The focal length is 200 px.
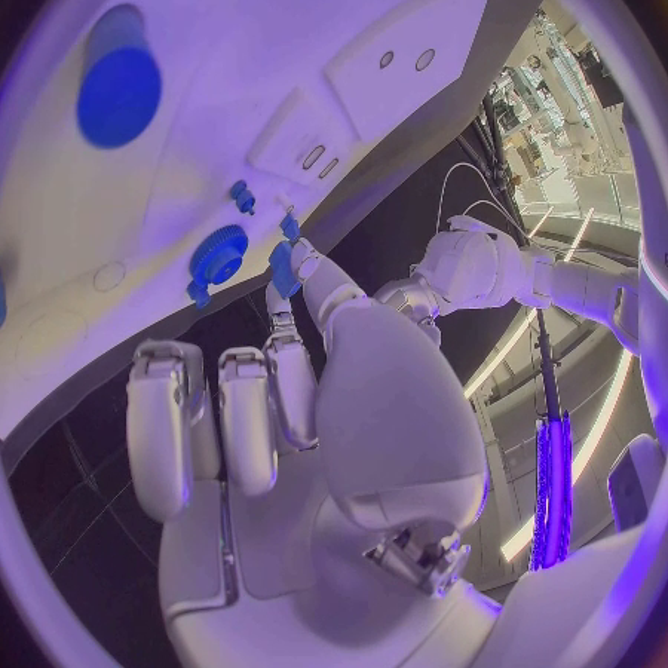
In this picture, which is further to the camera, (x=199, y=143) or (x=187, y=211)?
(x=187, y=211)

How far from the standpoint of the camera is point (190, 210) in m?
0.103

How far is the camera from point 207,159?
0.083 meters

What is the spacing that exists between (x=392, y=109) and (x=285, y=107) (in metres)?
0.129

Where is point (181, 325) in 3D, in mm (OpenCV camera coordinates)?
(-219, -8, 239)

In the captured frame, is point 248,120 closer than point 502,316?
Yes

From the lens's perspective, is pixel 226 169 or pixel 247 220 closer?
pixel 226 169

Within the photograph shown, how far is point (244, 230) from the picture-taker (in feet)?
0.574

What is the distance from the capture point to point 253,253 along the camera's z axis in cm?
24.9

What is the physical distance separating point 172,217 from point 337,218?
0.370 m

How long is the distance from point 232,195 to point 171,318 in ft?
0.511

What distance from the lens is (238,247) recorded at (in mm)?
172

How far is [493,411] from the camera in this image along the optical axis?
2.459 metres

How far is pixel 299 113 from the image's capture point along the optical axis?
0.097 m

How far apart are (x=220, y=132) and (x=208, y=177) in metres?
0.027

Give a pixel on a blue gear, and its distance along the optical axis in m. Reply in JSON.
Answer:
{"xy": [217, 251], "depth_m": 0.151}

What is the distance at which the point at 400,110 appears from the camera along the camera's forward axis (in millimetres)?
158

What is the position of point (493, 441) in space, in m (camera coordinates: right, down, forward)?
(1.936, 1.056, 1.851)
